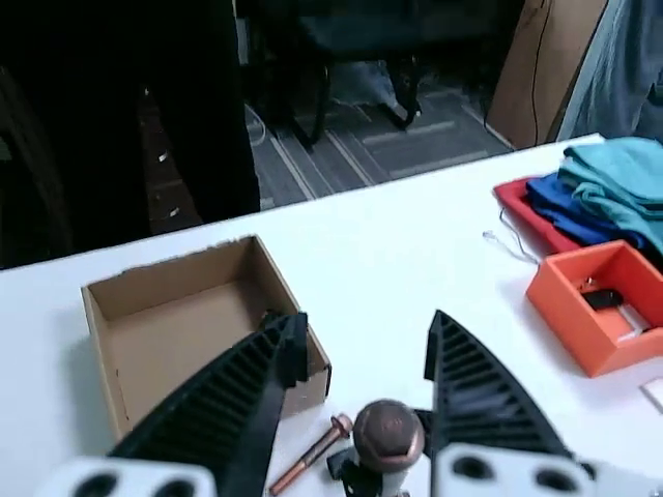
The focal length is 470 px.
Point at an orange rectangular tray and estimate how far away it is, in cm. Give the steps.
Location: (559, 316)
Edges: (582, 248), (621, 368)
Span in pixels = sqrt((621 - 582)^2 + (368 - 248)^2) = 126 px
Physical span: about 11.6 cm
Depth = focal length * physical span / span in pixels = 470 * 11.6 / 126 = 43.3 cm
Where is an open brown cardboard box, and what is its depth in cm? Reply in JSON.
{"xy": [176, 279], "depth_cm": 43.7}
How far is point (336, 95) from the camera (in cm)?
222.8
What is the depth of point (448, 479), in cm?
7.2
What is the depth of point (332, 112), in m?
2.184
